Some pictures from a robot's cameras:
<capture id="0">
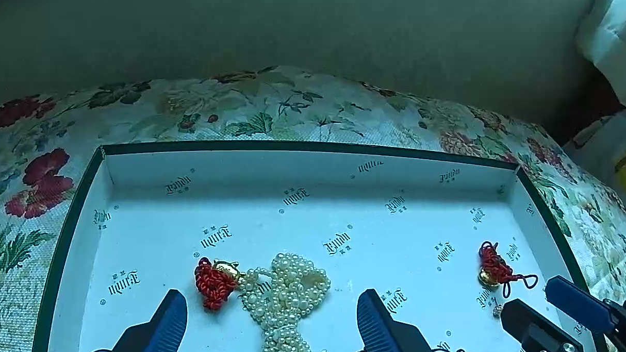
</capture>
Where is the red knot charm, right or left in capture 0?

Left.

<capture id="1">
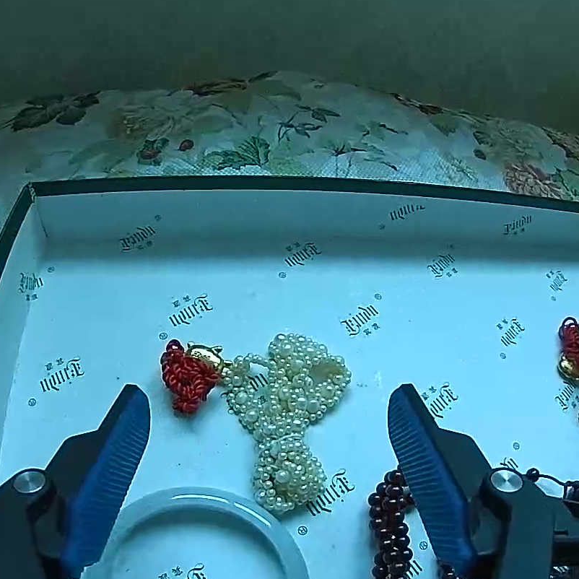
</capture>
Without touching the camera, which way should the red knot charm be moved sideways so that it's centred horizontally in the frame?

Right.

